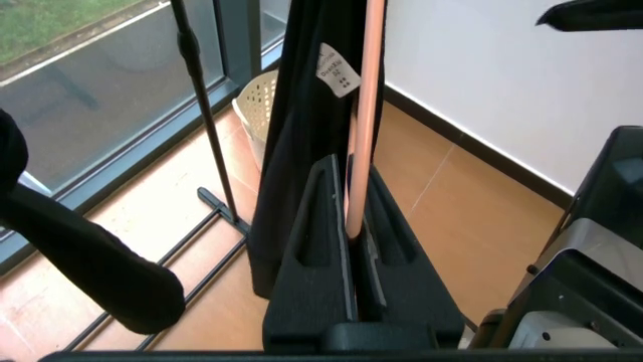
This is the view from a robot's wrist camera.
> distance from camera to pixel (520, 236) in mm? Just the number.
1365
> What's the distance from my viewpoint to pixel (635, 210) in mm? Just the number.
386
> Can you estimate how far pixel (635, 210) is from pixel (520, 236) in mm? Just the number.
1107
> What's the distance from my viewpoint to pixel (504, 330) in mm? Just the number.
344
